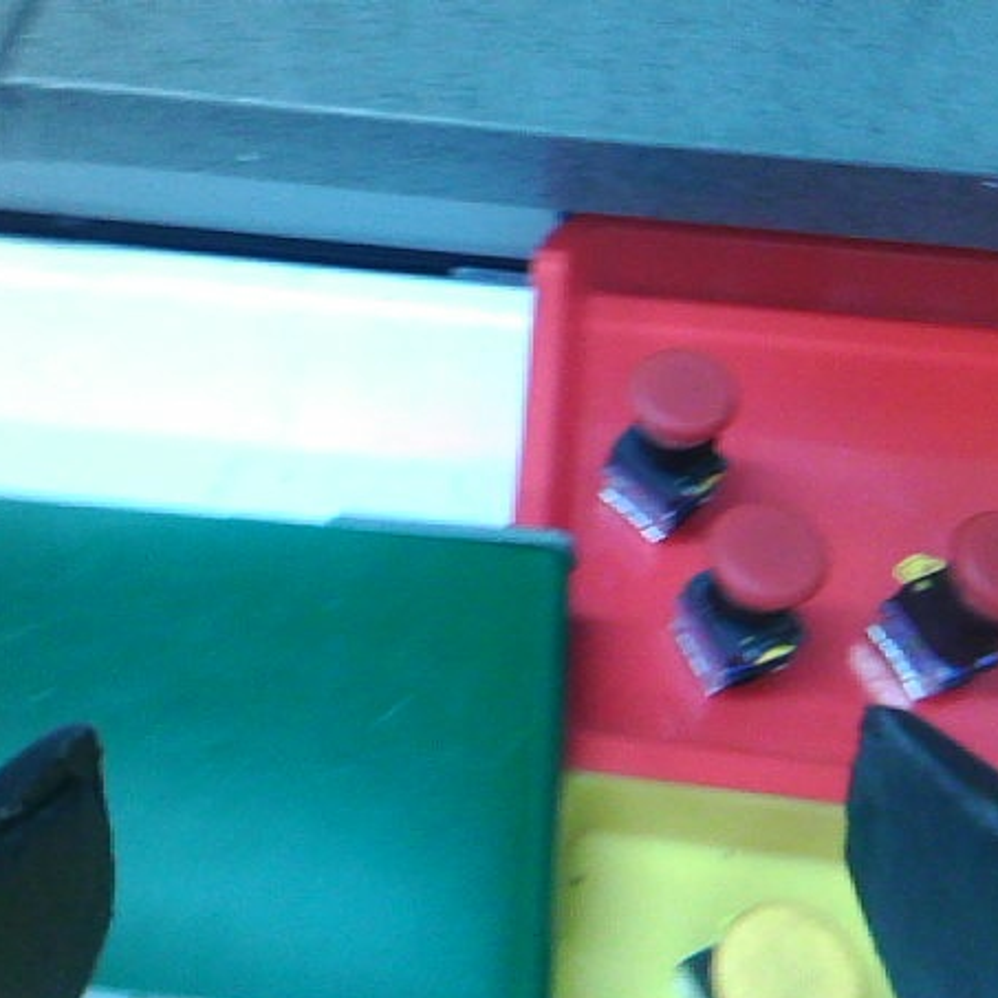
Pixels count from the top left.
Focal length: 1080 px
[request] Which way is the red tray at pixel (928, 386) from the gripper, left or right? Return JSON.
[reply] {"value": "right"}
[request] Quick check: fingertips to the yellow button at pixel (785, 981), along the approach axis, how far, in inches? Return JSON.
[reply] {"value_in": 4.8}
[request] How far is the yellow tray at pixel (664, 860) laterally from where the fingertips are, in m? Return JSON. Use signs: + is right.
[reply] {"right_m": 0.060}
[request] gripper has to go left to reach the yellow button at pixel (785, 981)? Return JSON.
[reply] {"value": false}
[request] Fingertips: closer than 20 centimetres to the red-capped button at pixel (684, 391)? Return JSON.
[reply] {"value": false}
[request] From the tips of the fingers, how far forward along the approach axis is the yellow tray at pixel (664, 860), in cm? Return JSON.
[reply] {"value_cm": 20.5}
